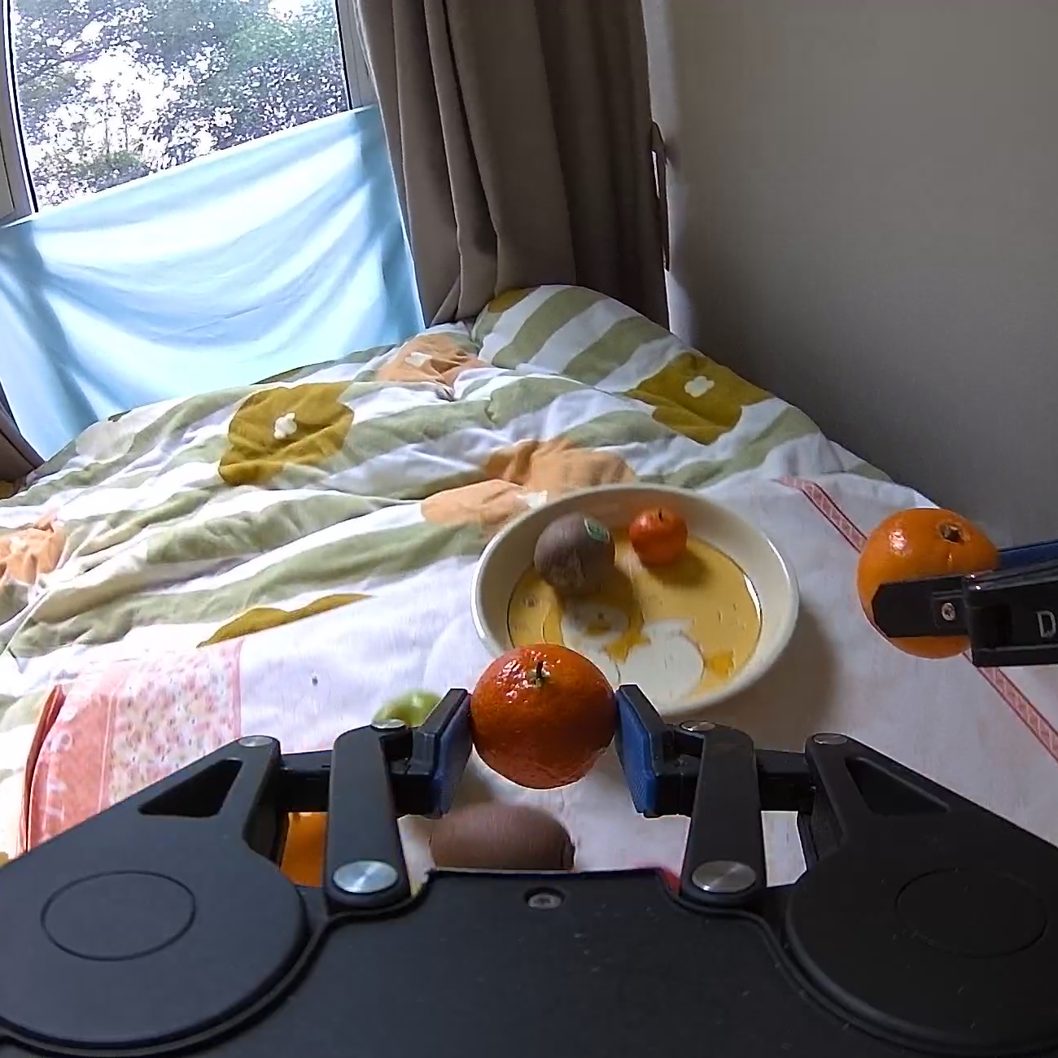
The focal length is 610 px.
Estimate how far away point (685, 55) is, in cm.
94.3
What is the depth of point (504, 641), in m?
0.353
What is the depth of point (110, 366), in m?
1.191
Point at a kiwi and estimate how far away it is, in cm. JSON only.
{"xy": [574, 548], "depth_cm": 37.3}
